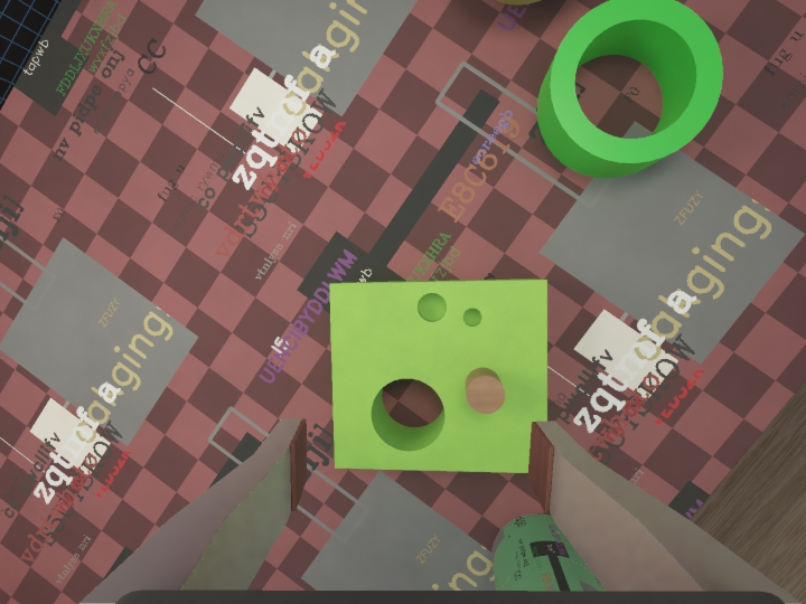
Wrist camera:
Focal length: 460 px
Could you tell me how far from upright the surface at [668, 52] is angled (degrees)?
around 0°
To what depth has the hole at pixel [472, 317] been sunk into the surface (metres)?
around 0.011 meters
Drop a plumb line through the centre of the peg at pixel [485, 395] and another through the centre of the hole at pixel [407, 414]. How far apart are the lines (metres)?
around 0.057 meters
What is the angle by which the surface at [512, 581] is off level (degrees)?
around 90°
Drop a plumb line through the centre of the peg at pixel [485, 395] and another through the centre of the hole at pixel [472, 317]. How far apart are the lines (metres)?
around 0.048 meters
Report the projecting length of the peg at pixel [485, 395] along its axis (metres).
around 0.027 meters
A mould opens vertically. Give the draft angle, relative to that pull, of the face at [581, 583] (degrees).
around 0°
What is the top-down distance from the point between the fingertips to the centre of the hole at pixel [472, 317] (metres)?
around 0.038 meters
